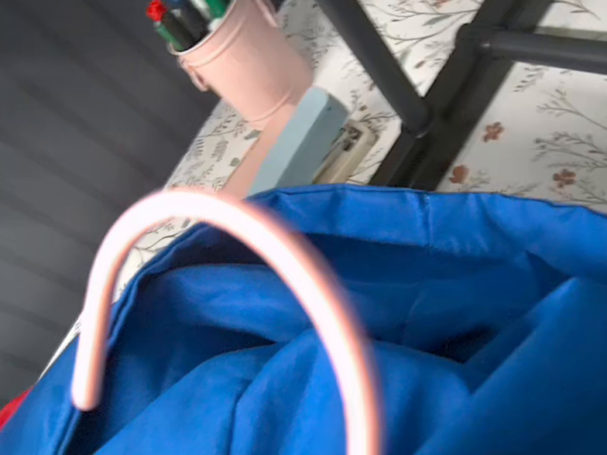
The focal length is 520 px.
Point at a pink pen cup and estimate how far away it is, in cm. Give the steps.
Position in the image: (245, 61)
Edges: (221, 97), (278, 21)
Span in the image = sqrt((278 - 221)**2 + (97 - 21)**2) = 95 px
True span ~ 8.9 cm
Depth = focal length * true span / span in the image = 520 * 8.9 / 95 = 48.7 cm
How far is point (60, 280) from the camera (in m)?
0.664
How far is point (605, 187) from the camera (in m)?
0.334
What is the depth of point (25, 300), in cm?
64.6
